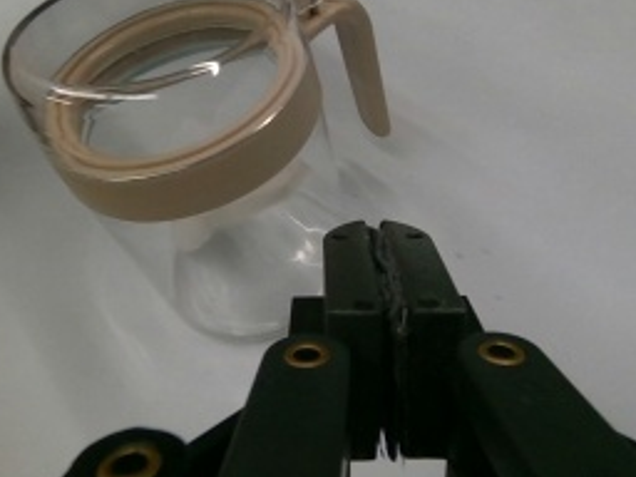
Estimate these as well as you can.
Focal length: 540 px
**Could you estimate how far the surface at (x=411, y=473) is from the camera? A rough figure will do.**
~17 centimeters

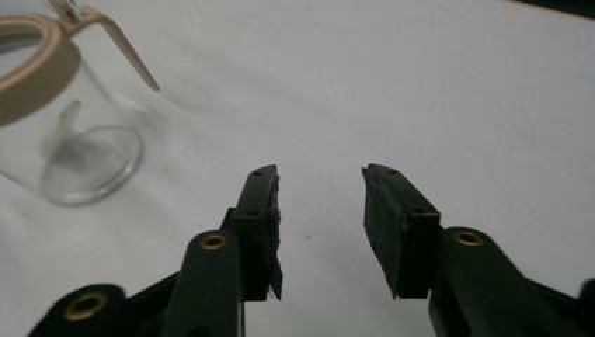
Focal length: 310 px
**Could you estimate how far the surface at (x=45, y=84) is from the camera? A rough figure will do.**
~15 centimeters

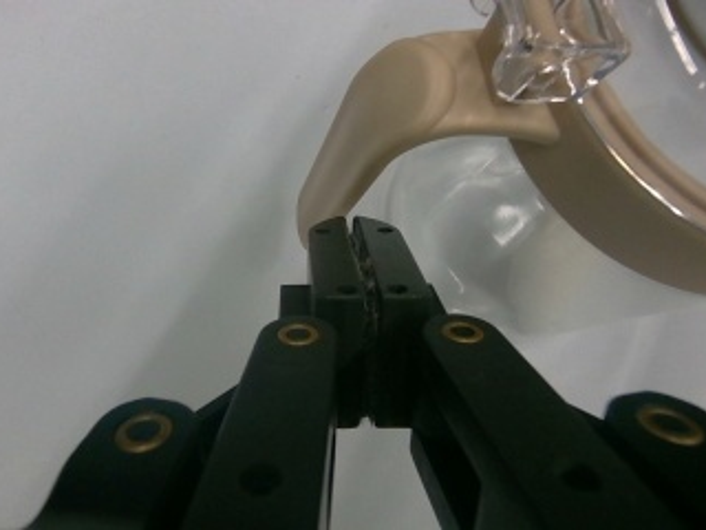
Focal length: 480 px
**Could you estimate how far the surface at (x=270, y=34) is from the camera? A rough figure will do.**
~18 centimeters

